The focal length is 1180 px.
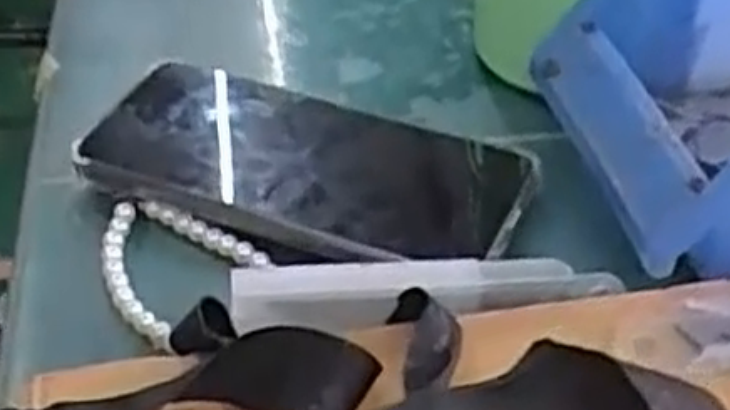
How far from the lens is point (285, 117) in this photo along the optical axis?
0.464 meters

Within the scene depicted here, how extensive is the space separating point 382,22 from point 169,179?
164 mm

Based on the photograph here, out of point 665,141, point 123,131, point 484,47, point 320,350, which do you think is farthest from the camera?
point 484,47

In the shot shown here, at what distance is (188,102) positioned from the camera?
18.37 inches

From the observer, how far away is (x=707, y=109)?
1.593ft

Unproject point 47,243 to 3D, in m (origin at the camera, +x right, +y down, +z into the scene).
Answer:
(-0.118, 0.014, 0.433)

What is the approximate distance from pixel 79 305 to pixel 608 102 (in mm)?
201

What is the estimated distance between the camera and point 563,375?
0.337 m

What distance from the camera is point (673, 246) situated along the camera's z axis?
1.259 ft

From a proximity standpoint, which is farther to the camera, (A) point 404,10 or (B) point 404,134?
(A) point 404,10

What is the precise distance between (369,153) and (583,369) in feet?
0.464

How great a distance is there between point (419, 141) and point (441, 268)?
0.288 feet

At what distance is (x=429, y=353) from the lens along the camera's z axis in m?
0.364

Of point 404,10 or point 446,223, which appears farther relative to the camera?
point 404,10

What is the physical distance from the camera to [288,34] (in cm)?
54.8

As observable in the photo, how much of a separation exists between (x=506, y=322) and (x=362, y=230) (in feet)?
0.206

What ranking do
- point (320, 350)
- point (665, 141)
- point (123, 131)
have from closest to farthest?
point (320, 350) → point (665, 141) → point (123, 131)

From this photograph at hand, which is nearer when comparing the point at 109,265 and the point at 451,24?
the point at 109,265

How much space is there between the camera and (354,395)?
1.153 feet

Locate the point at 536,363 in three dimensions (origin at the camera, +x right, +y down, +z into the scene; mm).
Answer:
(48, 45, 336)

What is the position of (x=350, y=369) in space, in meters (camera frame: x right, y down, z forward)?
(-0.004, 0.048, 0.349)

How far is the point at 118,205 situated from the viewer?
0.433m

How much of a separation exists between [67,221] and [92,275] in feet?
0.104
